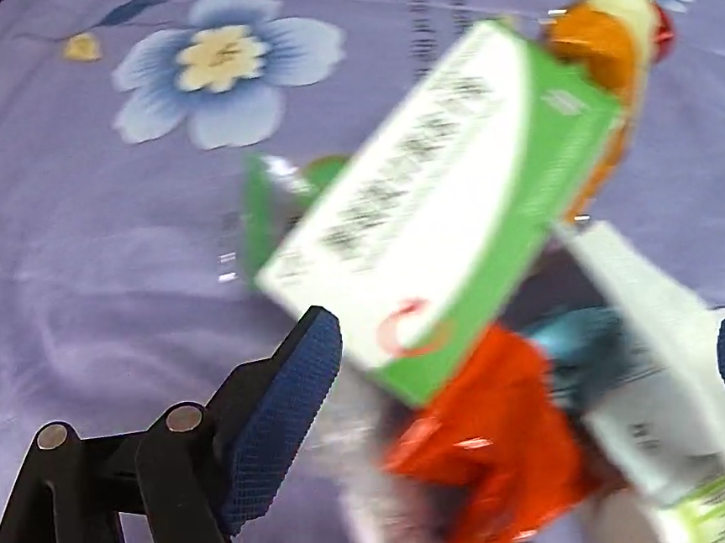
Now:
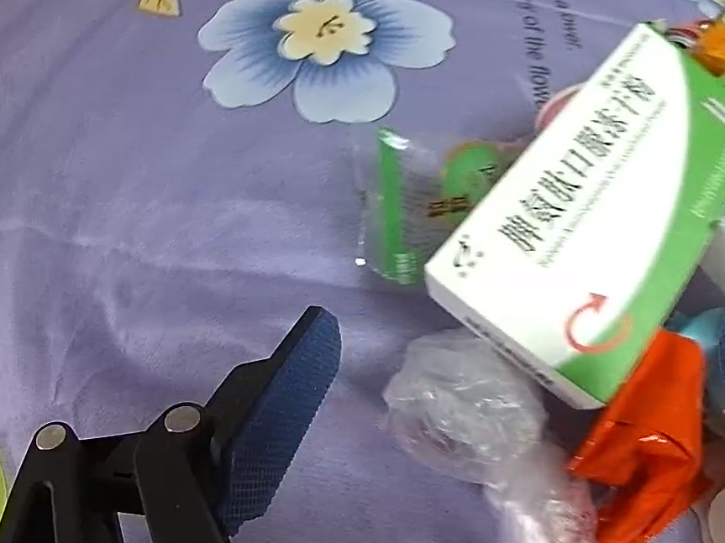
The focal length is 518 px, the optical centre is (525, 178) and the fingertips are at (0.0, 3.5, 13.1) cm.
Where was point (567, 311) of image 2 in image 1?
[381, 316]
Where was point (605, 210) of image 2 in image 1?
[428, 214]
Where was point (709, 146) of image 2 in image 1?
[548, 140]
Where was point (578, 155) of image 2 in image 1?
[404, 161]
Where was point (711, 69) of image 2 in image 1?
[561, 58]
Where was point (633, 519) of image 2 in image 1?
[473, 521]
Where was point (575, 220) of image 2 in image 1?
[397, 226]
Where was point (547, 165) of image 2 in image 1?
[368, 175]
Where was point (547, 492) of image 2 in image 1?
[373, 490]
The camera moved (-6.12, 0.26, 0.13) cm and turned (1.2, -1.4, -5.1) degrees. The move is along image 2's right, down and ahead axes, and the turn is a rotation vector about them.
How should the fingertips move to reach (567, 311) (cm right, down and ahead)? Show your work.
Match in image 1: (381, 316)
Lens distortion: small
Without the rotation = (381, 316) rotated by (-1.2, 1.4, 5.1) degrees = (382, 314)
Parallax in x = 382 - 567 = -185 px
Pixels from centre = 382 - 525 = -143 px
Depth = (focal length * move right - pixels from centre * move ahead) / parallax = (518 * (-6.12) - (-143) * 0.13) / (-185) = (-3170.16 - (-18.59)) / (-185) = -3151.57 / (-185) = 17.0 cm
Right of the camera = (x - centre x) * depth / focal length = (567 - 525) * 17.0 / 518 = 1.4 cm
Down from the camera = (y - centre y) * depth / focal length = (311 - 178) * 17.0 / 518 = 4.4 cm
From the fingertips = (right, down, depth) - fingertips = (1.4, 4.4, 17.0) - (0.0, 3.5, 13.1) = (1.4, 0.9, 3.9) cm
Would the fingertips close on that exact spot? no
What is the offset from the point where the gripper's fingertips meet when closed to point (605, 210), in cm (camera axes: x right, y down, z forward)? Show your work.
Match in image 1: (428, 214)
Lens distortion: small
Without the rotation = (428, 214) rotated by (-1.2, 1.4, 5.1) degrees = (438, 217)
Parallax in x = 438 - 605 = -167 px
Pixels from centre = 438 - 525 = -87 px
Depth = (focal length * move right - pixels from centre * move ahead) / parallax = (518 * (-6.12) - (-87) * 0.13) / (-167) = (-3170.16 - (-11.31)) / (-167) = -3158.85 / (-167) = 18.9 cm
Right of the camera = (x - centre x) * depth / focal length = (605 - 525) * 18.9 / 518 = 2.9 cm
Down from the camera = (y - centre y) * depth / focal length = (210 - 178) * 18.9 / 518 = 1.2 cm
From the fingertips = (right, down, depth) - fingertips = (2.9, 1.2, 18.9) - (0.0, 3.5, 13.1) = (2.9, -2.3, 5.8) cm
Would the fingertips close on that exact spot? no
